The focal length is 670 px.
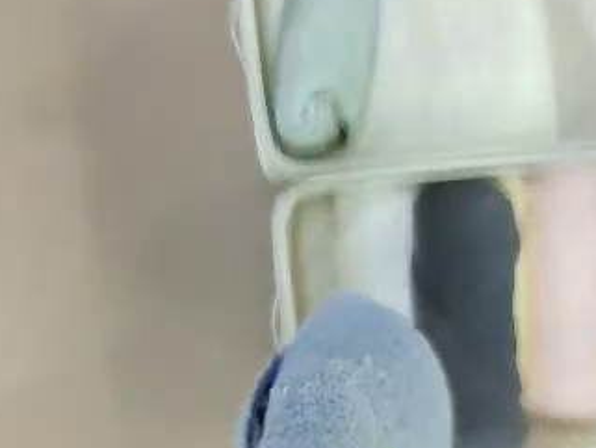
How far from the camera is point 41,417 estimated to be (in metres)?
0.57

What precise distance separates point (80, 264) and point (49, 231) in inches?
1.62

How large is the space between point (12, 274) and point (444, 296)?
373 mm

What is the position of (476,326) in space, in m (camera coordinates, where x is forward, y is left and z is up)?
(0.445, -0.121, -0.068)

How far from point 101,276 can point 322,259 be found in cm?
19.2

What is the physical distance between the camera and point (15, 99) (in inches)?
22.04

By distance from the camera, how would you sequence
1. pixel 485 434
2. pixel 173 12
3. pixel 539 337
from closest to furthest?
pixel 485 434, pixel 539 337, pixel 173 12

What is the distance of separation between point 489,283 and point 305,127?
0.16m

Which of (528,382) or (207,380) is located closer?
(528,382)

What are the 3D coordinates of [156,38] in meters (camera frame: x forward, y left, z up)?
(0.563, 0.121, 0.162)

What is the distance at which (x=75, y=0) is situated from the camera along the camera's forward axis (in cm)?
55.8

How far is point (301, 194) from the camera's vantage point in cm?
43.4

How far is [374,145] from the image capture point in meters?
0.57

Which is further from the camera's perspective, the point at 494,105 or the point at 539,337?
the point at 494,105

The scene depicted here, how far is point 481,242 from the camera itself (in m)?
0.45

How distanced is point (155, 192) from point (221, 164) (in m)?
0.06

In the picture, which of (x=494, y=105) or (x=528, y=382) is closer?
(x=528, y=382)

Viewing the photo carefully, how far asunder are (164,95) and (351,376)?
456 millimetres

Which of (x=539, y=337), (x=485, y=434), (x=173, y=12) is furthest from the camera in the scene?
(x=173, y=12)

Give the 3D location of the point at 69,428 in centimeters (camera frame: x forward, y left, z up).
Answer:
(57.5, 21.1, -18.2)

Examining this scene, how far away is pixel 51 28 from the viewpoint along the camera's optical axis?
0.56 m

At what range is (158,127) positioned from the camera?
1.859 feet

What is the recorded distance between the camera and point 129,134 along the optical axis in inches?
22.28
